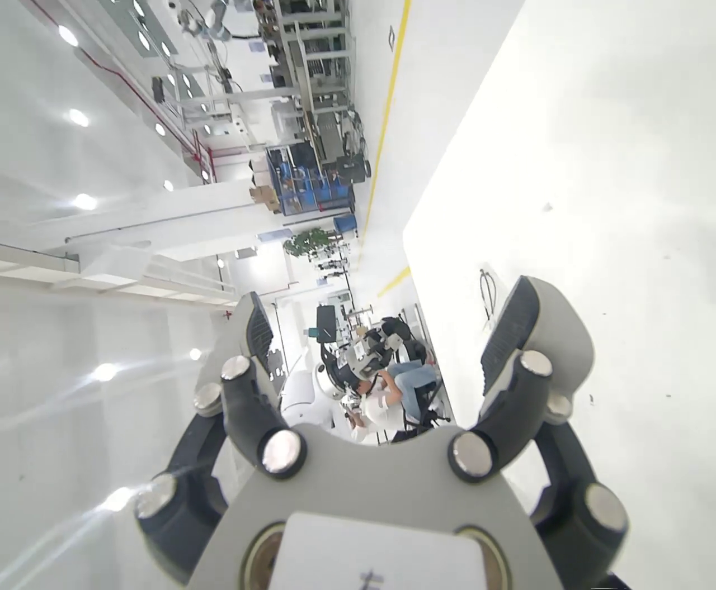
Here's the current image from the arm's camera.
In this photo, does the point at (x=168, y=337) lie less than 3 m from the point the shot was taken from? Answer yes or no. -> no
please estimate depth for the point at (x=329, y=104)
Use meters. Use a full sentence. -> The point at (x=329, y=104) has a depth from the camera of 3.82 m.
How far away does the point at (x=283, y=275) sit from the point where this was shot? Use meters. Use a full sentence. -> From where the picture was taken, the point at (x=283, y=275) is about 6.94 m away.
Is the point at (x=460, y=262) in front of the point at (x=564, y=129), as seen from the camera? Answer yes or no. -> no
